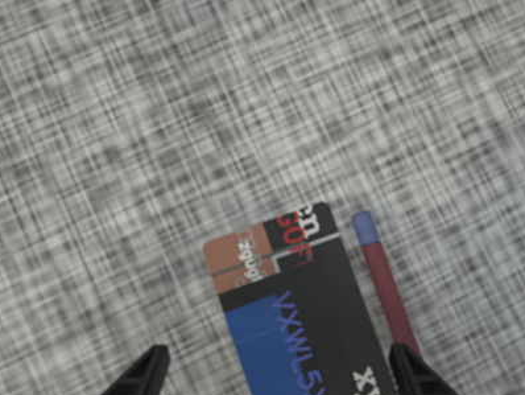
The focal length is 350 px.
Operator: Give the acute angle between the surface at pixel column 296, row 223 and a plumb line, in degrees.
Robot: Approximately 90 deg.
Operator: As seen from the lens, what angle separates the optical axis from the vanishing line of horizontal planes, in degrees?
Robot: Approximately 81 deg.
